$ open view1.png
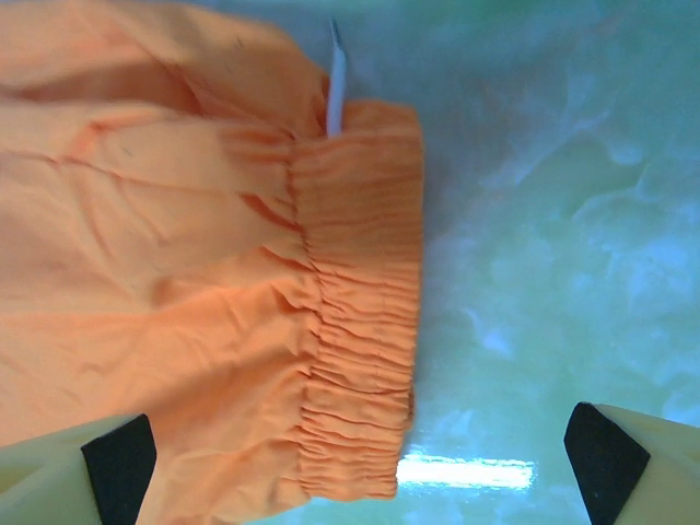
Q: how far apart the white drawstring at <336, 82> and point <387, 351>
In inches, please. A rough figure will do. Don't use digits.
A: Five inches.
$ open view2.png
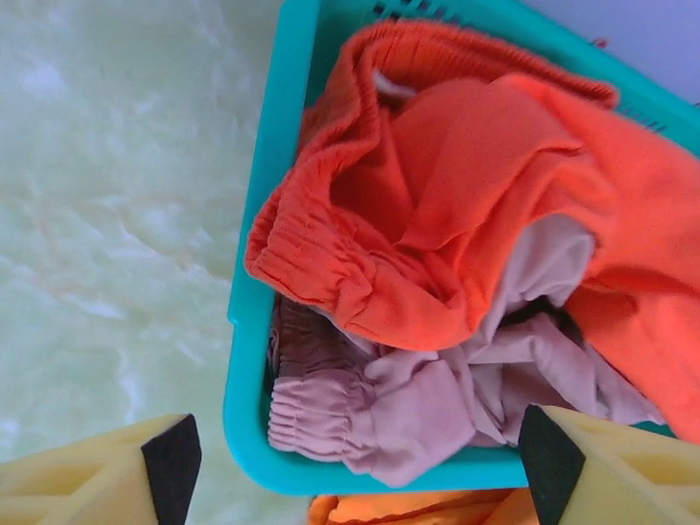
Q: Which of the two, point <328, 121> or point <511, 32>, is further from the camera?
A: Point <511, 32>.
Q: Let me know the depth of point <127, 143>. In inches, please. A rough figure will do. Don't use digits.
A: Ten inches.
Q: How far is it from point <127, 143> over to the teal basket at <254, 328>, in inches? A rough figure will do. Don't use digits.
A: Six inches.
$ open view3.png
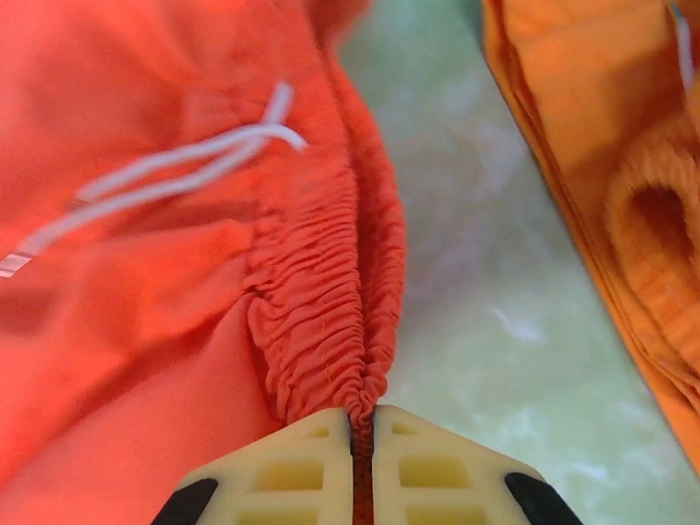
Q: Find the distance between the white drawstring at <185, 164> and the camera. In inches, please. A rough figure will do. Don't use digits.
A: Eight inches.
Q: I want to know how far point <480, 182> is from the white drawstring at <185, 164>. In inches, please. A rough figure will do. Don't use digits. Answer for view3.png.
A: Six inches.
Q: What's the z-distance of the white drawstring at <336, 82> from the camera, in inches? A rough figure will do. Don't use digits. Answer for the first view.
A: Eight inches.
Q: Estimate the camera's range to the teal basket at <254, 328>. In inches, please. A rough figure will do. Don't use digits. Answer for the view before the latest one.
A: Six inches.
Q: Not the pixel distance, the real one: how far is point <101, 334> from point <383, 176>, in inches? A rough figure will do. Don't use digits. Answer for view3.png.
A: Six inches.
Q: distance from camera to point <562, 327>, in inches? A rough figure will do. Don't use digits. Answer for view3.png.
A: Eight inches.
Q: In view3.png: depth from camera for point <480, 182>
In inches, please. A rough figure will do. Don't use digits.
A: Nine inches.
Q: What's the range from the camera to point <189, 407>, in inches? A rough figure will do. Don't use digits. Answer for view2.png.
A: Ten inches.
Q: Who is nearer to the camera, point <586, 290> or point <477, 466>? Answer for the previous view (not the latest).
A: Point <477, 466>.
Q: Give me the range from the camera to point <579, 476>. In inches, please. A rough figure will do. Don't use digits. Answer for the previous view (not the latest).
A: Three inches.
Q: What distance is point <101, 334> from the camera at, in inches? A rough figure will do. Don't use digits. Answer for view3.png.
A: Eight inches.
